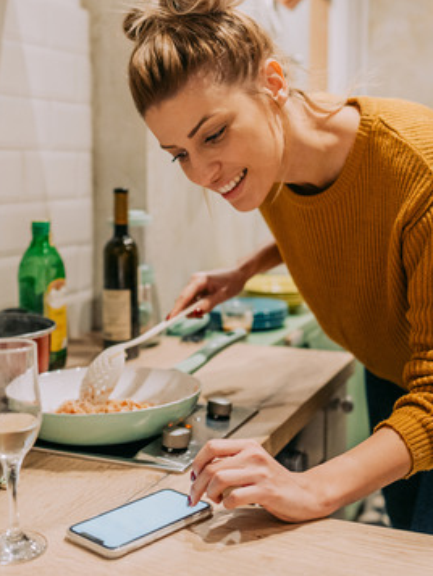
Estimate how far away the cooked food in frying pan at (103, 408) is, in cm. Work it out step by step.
Edge pixels: (58, 407), (149, 407)
True size parallel to the image plane: about 14.6 cm
Apparent size = 149 - 58 = 91 px
Focal length: about 810 px
Distance = focal length * true size / apparent size = 810 * 14.6 / 91 = 130.0 cm
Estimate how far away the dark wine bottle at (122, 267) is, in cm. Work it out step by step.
Edge pixels: (120, 187), (120, 343)
True size parallel to the image plane: about 35.0 cm
Apparent size = 343 - 187 = 156 px
Distance = focal length * true size / apparent size = 810 * 35.0 / 156 = 181.7 cm
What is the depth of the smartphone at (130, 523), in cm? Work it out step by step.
Edge pixels: (83, 547), (199, 500)
True size parallel to the image plane: about 14.5 cm
Apparent size = sqrt((199 - 83)^2 + (547 - 500)^2) = 125 px
Distance = focal length * true size / apparent size = 810 * 14.5 / 125 = 94.0 cm
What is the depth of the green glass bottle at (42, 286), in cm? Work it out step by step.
Edge pixels: (47, 220), (50, 369)
True size parallel to the image plane: about 31.9 cm
Apparent size = sqrt((50 - 47)^2 + (369 - 220)^2) = 149 px
Distance = focal length * true size / apparent size = 810 * 31.9 / 149 = 173.4 cm
